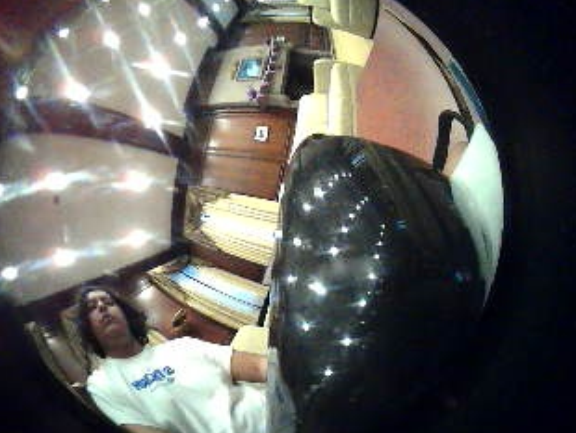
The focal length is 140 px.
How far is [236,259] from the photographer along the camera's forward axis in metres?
3.634

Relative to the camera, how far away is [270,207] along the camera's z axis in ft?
10.841

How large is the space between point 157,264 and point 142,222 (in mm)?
1494

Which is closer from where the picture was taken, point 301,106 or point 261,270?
point 301,106

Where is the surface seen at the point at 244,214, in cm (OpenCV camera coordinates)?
(-104.5, -4.2, 337.7)

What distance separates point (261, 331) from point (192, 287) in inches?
109.72

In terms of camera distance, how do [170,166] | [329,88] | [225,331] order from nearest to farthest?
[329,88]
[225,331]
[170,166]

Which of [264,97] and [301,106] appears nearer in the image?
[301,106]

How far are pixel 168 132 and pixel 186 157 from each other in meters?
0.958

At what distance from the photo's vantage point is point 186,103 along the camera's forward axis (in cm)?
262.7

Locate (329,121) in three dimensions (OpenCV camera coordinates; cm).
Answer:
(47.4, -96.3, 131.5)

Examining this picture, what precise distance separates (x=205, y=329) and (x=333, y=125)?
3.688 m

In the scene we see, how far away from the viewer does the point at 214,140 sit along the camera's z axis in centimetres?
324.3

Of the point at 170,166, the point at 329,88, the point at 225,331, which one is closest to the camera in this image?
the point at 329,88

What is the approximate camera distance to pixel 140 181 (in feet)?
7.029

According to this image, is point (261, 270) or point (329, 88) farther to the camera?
point (261, 270)

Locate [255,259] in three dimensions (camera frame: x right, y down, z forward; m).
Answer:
(-0.790, 1.096, 3.518)

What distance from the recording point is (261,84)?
249.2 cm

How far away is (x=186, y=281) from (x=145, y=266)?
1.401 metres

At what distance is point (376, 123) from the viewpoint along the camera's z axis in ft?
1.473

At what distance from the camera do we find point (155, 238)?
2.881 metres

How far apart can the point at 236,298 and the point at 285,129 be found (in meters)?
4.154

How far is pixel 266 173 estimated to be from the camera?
10.943 ft
